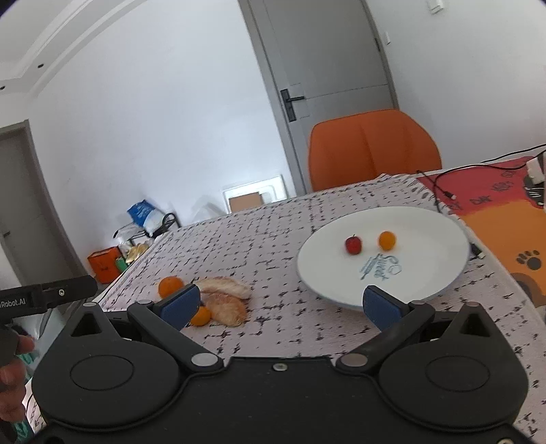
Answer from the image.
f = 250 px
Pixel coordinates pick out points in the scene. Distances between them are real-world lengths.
Determine the distance from point 159,265 to point 68,237. Roughly is fine.
2.5 metres.
Check which of point 355,267 and point 83,210 is farther from the camera.
Point 83,210.
Of point 159,265 and point 68,237, is the latter farther from the camera? Write 1 for yes and 0 for no.
1
